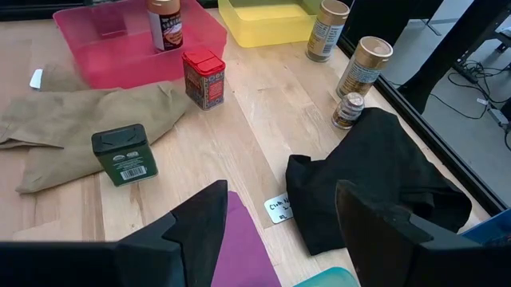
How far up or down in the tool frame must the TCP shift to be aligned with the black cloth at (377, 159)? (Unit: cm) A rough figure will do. The gripper should go 10cm down.
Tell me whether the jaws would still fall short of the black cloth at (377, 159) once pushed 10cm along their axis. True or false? True.
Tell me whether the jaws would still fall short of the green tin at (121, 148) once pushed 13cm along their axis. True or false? True.
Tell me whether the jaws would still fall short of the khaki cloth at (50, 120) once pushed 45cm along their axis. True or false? False.
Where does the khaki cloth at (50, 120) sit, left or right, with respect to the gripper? It's left for the khaki cloth at (50, 120).
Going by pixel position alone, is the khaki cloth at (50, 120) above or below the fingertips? The khaki cloth at (50, 120) appears above the fingertips in the photo.
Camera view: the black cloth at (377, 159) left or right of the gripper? Going by the photo, right.
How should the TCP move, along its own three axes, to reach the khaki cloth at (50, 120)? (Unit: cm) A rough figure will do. The gripper should go 31cm to the left, 4cm down and 27cm forward.
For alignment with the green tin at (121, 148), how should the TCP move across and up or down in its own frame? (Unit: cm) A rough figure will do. The sideways and vertical offset from the gripper's axis to the green tin at (121, 148) is 17cm to the left and 5cm down.
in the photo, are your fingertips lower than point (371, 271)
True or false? False.
